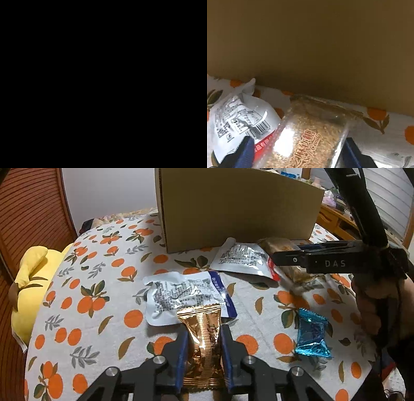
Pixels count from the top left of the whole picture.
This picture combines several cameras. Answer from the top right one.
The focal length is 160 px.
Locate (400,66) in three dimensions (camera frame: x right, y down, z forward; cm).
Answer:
(6.4, -1.3, 10.2)

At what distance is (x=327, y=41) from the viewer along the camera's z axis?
107mm

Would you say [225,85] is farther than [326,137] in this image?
Yes

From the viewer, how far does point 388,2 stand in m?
0.073

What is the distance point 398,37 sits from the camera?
0.087 m

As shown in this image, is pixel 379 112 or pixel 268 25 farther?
pixel 379 112

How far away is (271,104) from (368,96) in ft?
0.300

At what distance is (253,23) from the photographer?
0.362 feet

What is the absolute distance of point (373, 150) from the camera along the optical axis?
11.7 centimetres

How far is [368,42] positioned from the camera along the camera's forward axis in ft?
0.321

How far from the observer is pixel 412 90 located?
0.113 m

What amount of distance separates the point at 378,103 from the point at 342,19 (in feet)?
0.276

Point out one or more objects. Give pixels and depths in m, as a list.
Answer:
- tall cardboard box (336,35): 0.102 m

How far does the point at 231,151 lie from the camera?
0.108 m

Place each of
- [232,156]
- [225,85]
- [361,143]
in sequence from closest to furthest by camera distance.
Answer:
1. [232,156]
2. [361,143]
3. [225,85]

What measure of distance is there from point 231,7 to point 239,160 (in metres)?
0.107

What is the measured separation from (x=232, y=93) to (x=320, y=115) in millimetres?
95

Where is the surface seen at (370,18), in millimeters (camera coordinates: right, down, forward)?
(35, -39, 85)
